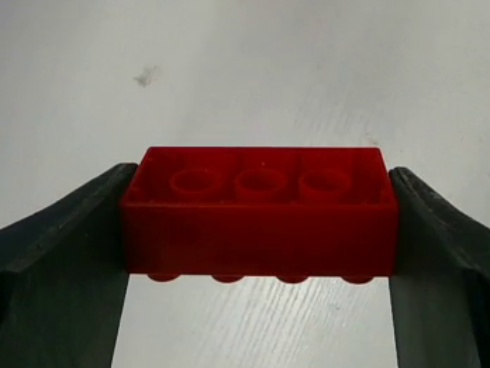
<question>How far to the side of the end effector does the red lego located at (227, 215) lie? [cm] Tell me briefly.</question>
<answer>Roughly 0.5 cm left.</answer>
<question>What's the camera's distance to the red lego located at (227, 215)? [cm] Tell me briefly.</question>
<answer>Looks like 12.5 cm.</answer>
